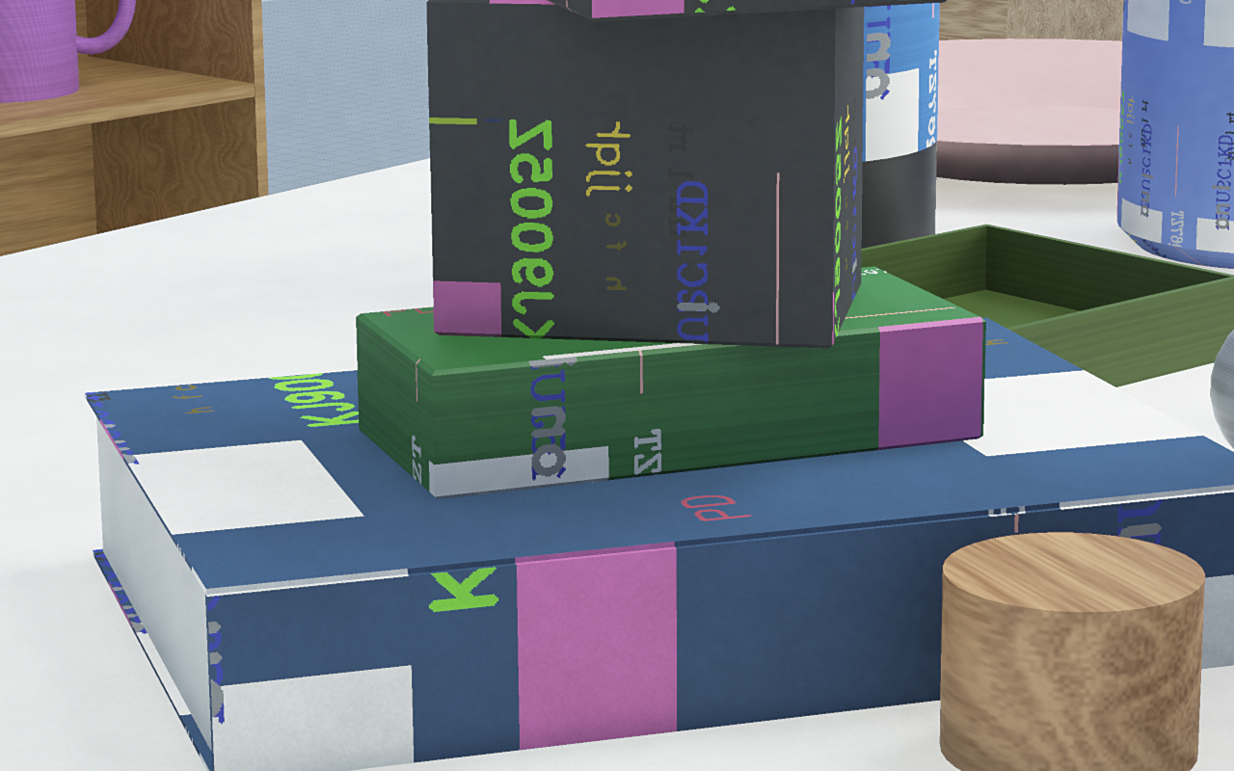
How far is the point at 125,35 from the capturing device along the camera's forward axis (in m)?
2.071

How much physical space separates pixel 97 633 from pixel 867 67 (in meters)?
0.326

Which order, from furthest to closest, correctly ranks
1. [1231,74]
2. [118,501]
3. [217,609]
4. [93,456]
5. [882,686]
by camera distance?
[1231,74] > [93,456] > [118,501] > [882,686] > [217,609]

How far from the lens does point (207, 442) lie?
25.02 inches

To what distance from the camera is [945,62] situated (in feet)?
3.956

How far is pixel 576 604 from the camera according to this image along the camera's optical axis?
0.567 m

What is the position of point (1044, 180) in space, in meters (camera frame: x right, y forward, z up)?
(0.138, 1.056, 0.066)

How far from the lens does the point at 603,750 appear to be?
1.871ft

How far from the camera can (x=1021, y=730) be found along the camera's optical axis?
1.797ft

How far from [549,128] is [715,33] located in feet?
0.118

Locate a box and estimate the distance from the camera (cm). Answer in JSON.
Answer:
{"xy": [664, 396], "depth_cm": 60.7}

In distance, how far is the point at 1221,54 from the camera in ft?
3.009

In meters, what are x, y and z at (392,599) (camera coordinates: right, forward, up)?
(-0.038, 0.557, -0.036)

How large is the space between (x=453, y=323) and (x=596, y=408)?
0.109ft

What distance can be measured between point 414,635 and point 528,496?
0.048 m

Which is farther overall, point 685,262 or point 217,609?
point 685,262

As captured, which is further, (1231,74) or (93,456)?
(1231,74)

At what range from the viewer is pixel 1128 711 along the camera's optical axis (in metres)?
0.545
